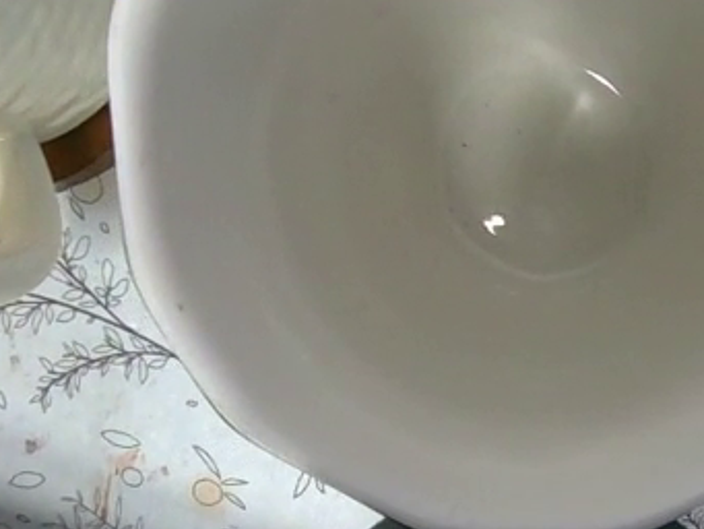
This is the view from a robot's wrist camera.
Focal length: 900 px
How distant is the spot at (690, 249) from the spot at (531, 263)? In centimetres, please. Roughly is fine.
2

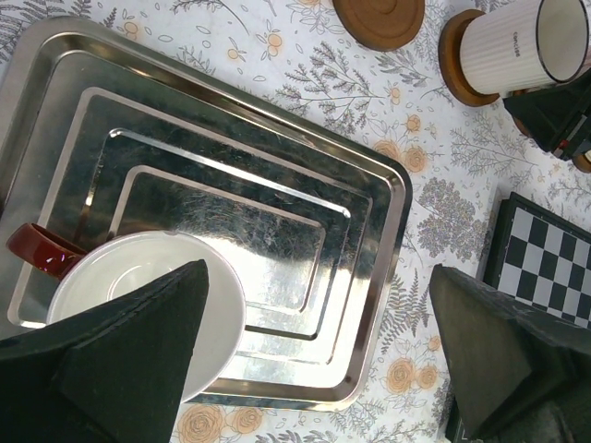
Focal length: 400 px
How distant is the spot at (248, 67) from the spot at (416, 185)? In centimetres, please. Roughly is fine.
21

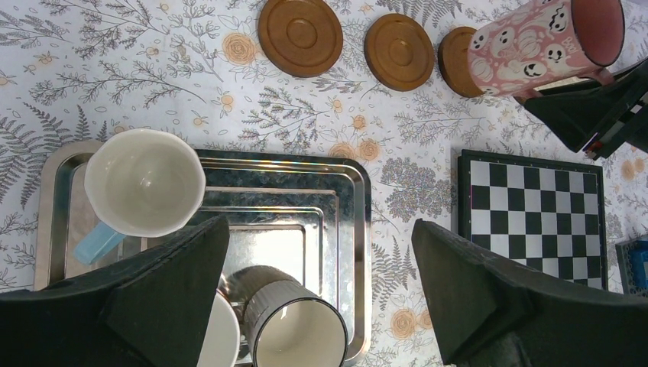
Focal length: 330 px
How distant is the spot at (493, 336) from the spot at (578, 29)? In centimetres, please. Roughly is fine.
33

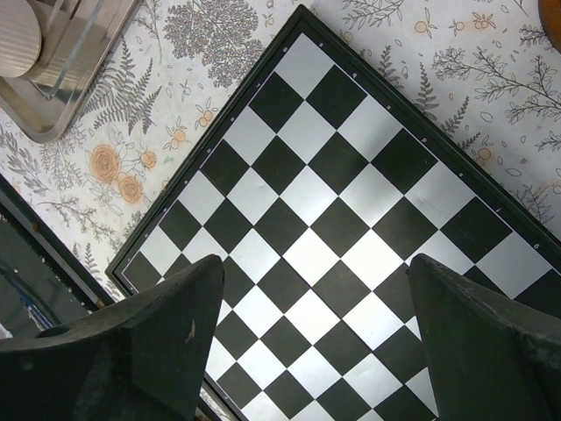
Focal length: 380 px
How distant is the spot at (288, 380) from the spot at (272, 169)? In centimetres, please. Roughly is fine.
19

